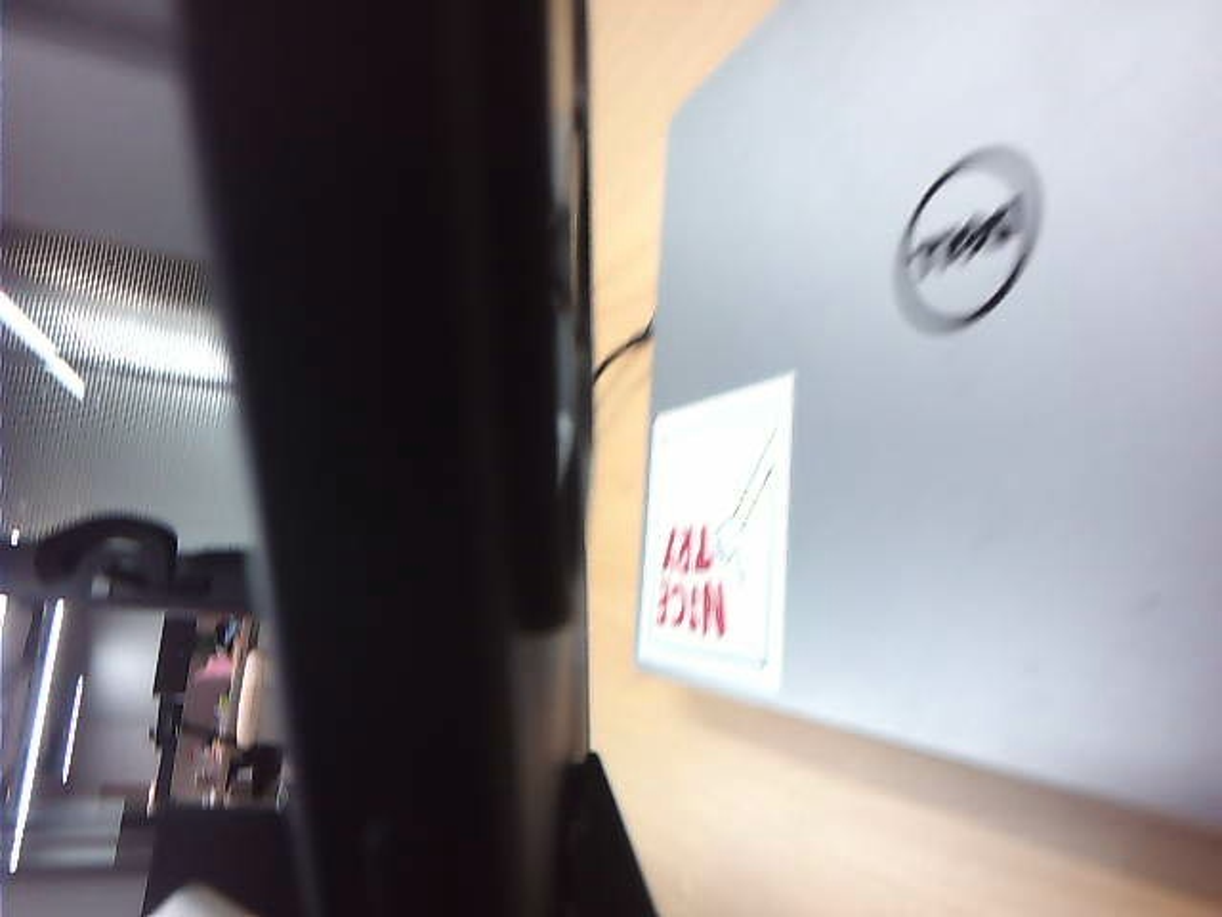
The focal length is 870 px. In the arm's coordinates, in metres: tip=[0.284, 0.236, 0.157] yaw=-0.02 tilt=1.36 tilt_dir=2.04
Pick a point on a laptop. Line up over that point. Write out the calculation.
Laptop: at (953, 478)
Where the gripper would land: (1191, 844)
Error right in the picture ~ -0.028 m
Error up in the picture ~ 0.074 m
Picture right, in the arm's axes = (cos(yaw), sin(yaw)) = (cos(-0.02), sin(-0.02)) = (1.000, -0.020)
Picture up, in the arm's axes = (-sin(yaw), cos(yaw)) = (0.020, 1.000)
Move = error right * picture right + error up * picture up = -0.028 * (1.000, -0.020) + 0.074 * (0.020, 1.000) = (-0.027, 0.075) m
Target = tip + move = (0.284, 0.236) + (-0.027, 0.075) = (0.257, 0.311) m
Distance to move = sqrt((-0.027)**2 + 0.075**2) = 0.080 m
Lined up before the move (within 0.02 m)? 0.080 >= 0.02, so no
